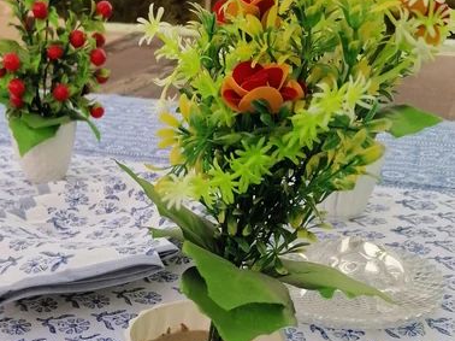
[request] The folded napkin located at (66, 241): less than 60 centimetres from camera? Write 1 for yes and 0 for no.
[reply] 0
